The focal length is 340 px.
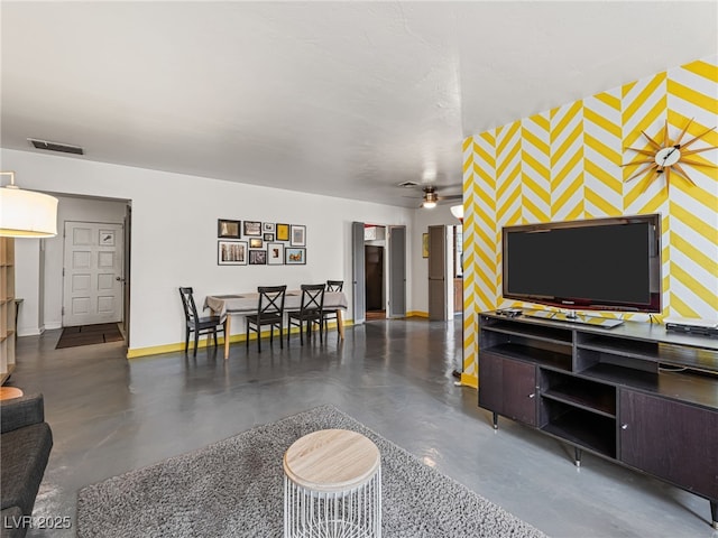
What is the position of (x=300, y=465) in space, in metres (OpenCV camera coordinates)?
(-0.24, 0.81, 1.39)

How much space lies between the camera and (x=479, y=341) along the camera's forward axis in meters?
2.62

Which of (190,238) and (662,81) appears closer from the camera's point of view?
(662,81)

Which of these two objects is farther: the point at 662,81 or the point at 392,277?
the point at 392,277

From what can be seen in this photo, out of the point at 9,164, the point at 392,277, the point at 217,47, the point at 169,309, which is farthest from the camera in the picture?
the point at 392,277

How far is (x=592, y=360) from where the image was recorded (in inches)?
86.0

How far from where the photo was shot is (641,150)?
2324 millimetres

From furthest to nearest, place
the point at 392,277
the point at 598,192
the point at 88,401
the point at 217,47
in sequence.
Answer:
the point at 392,277 → the point at 88,401 → the point at 598,192 → the point at 217,47

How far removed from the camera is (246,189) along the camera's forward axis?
5.48m

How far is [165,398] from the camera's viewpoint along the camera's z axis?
3.12 meters

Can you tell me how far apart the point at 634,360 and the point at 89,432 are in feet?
12.6

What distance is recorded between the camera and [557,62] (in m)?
2.14

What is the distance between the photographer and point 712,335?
172 cm

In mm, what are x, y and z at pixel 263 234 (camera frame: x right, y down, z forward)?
(-1624, -579, 5684)

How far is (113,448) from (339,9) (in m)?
3.03

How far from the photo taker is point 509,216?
312 centimetres

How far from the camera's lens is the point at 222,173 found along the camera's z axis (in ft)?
15.8

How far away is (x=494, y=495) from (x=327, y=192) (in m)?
5.22

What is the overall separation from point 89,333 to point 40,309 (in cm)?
101

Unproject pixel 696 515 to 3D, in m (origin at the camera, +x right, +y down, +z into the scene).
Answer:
(1.67, 1.22, 1.66)

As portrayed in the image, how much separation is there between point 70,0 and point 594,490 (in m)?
3.70

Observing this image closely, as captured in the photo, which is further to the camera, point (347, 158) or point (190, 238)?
point (190, 238)

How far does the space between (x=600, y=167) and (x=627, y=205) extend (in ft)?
1.17
